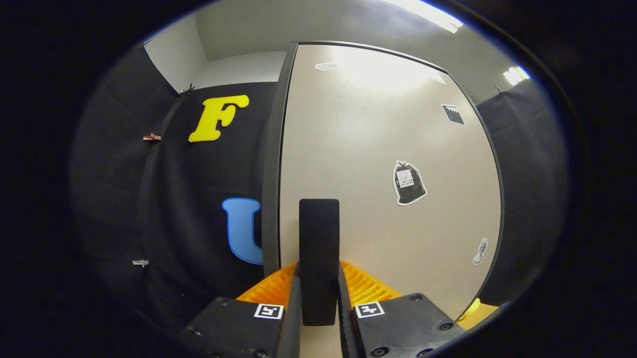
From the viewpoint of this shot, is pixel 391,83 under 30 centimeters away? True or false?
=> True.
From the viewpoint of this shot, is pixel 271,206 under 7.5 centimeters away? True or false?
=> False.
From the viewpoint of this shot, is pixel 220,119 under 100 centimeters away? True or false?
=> True.
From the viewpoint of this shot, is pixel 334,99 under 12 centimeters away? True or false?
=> False.
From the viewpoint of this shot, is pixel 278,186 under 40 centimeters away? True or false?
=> True.
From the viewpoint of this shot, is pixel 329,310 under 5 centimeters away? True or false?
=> False.
